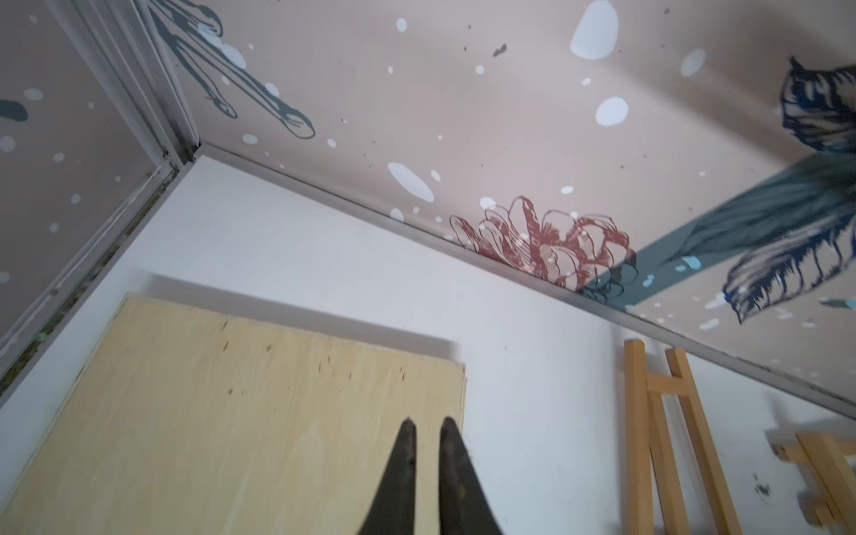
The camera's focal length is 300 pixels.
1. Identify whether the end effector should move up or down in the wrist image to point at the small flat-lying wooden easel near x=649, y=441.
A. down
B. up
A
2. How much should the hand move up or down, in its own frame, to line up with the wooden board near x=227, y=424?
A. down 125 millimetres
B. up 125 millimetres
A
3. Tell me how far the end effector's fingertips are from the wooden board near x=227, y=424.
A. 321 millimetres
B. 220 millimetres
B
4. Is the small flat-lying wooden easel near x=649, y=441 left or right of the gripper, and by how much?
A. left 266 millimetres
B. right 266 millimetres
B
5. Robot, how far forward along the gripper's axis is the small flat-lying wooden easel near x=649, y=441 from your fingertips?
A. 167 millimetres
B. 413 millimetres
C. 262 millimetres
A
